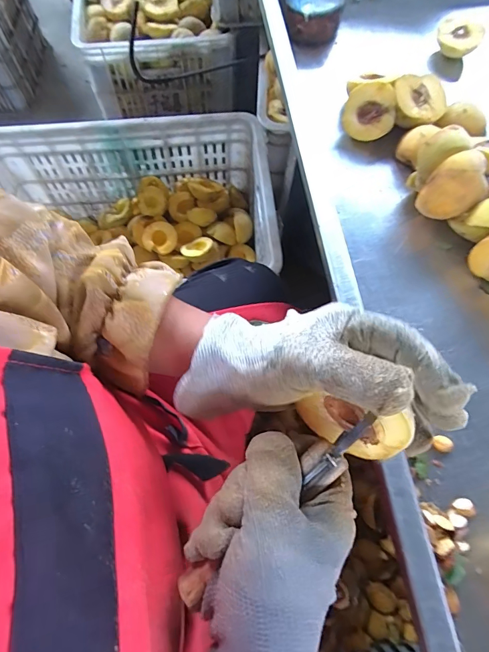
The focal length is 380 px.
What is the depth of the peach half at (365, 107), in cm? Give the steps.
Endpoints: (368, 82), (368, 142)
True size ≈ 7.7 cm
Size in pixels = 142 - 82 = 60 px
Depth = focal length × true size / size in pixels = 380 × 7.7 / 60 = 48.8 cm
